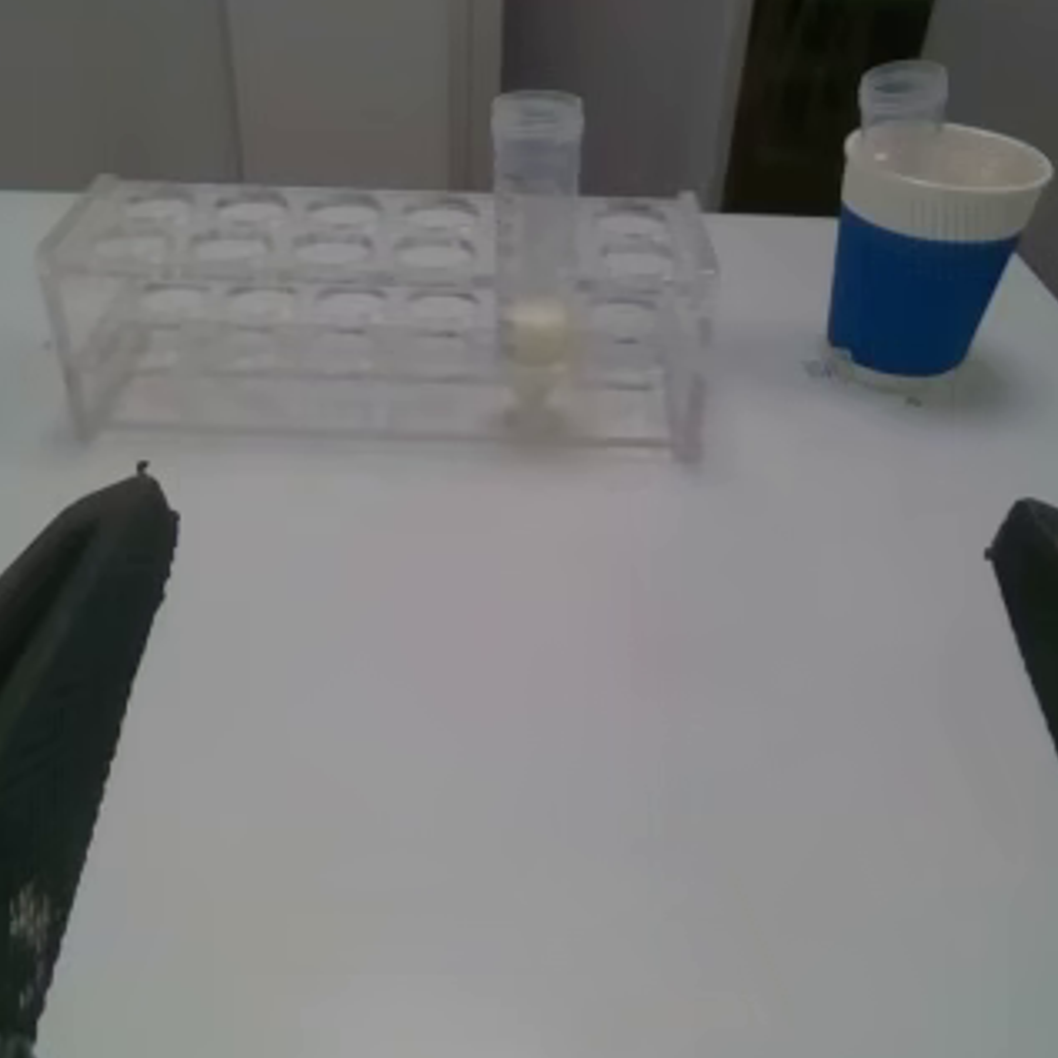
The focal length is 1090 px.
How far does the blue paper cup extend at its longest? -> 10.2 centimetres.
I need the width of the blue paper cup. -> 6.2 centimetres.
How far away does the blue paper cup sit from the point where this was shot? -> 39.7 centimetres.
